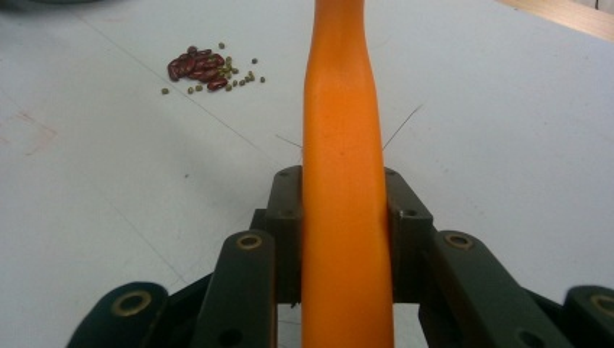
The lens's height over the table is 18.1 centimeters.
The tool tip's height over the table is 8.2 centimeters.
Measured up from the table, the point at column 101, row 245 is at 0.0 centimeters.
